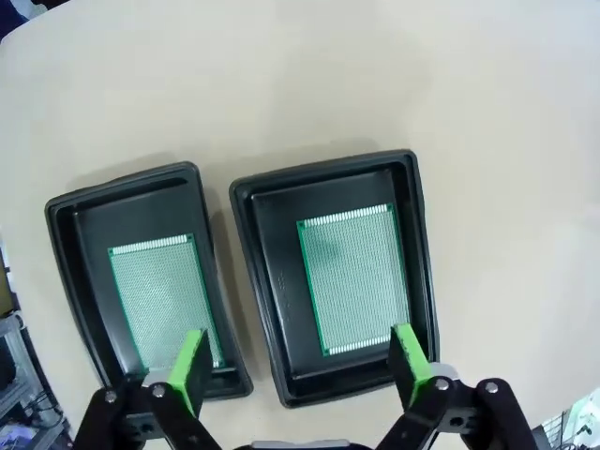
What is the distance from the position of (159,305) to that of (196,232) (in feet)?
0.234

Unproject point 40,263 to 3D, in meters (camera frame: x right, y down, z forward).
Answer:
(-0.245, 0.033, 0.251)

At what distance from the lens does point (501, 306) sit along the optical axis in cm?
29.0

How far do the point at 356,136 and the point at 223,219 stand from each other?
0.123 m

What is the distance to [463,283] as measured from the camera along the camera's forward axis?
282mm

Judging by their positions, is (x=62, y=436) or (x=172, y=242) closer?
(x=172, y=242)

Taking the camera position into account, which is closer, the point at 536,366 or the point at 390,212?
the point at 390,212

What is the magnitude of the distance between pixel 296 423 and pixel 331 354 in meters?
0.085

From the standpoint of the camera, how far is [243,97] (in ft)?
0.811

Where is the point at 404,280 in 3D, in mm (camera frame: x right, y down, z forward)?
(88, 44, 275)

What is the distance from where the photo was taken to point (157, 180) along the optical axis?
0.226 meters

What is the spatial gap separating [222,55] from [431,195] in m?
0.207

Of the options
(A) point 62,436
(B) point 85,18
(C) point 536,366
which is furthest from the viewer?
(A) point 62,436

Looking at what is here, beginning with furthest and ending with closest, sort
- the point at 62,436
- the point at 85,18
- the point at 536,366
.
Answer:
the point at 62,436, the point at 536,366, the point at 85,18

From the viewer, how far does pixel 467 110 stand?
0.261 m

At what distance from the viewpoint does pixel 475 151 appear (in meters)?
0.267

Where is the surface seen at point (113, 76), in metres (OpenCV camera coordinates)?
(-0.158, -0.129, 0.235)

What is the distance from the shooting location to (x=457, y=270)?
0.280 m

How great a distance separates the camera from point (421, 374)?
10.1 centimetres

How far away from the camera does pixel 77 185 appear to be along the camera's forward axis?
0.245 metres

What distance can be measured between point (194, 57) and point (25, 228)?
223mm

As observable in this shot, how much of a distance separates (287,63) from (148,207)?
159 mm

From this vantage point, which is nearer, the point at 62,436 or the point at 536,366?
the point at 536,366
